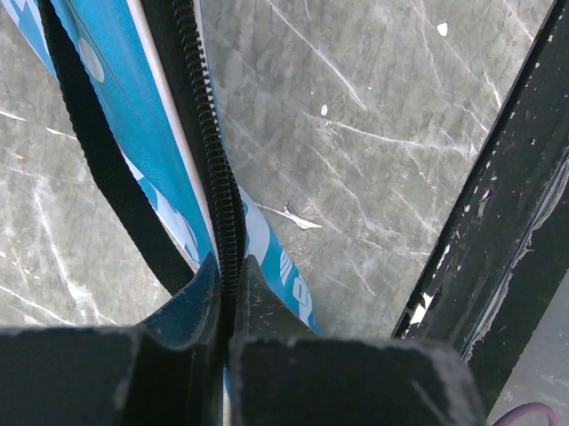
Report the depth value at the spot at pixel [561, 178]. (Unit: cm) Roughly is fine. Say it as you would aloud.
thirty-four centimetres
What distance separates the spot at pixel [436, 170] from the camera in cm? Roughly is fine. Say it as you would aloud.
thirty-two centimetres
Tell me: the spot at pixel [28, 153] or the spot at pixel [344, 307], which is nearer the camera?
the spot at pixel [28, 153]
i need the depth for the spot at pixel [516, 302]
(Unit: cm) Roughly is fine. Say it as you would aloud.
thirty-six centimetres
